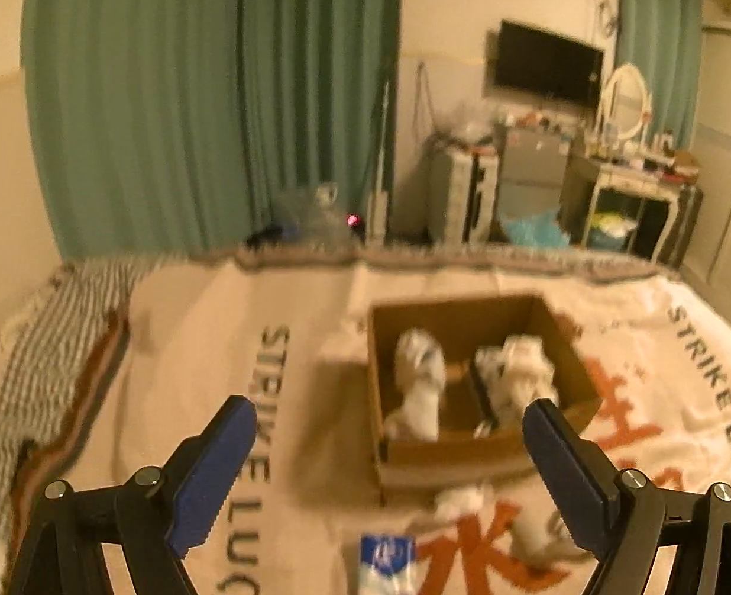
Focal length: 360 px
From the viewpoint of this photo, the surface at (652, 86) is 1.57 m away.
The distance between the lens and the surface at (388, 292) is 0.58 m.
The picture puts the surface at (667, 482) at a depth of 0.29 m.
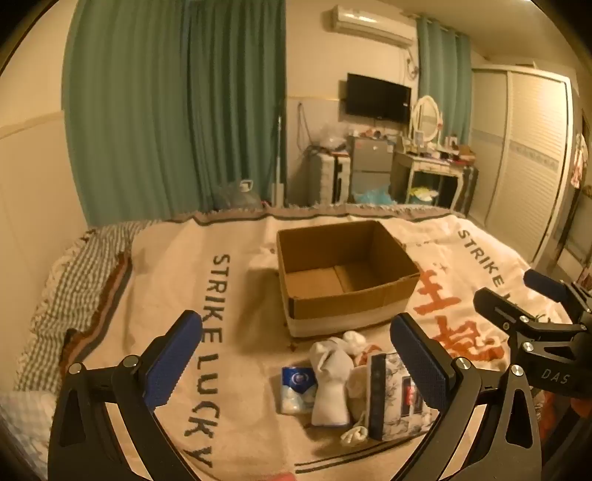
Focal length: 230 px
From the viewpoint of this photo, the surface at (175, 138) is 1.49 m away.
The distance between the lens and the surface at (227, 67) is 1.56 m.
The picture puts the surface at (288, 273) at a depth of 0.49 m.
